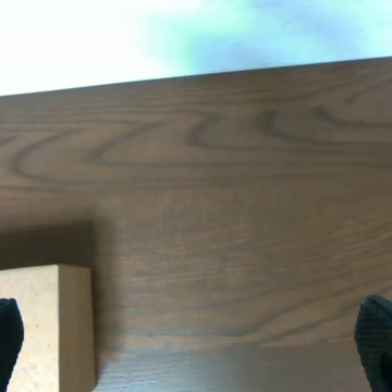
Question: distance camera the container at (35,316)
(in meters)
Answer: about 0.317 meters

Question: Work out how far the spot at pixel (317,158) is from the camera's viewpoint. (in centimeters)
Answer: about 45.0 centimeters

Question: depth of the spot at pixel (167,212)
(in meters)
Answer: about 0.441 meters

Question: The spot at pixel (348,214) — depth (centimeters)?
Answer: about 43.1 centimeters

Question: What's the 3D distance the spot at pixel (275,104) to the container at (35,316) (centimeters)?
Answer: about 37.5 centimeters

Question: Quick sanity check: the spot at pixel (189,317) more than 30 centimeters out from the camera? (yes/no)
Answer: yes

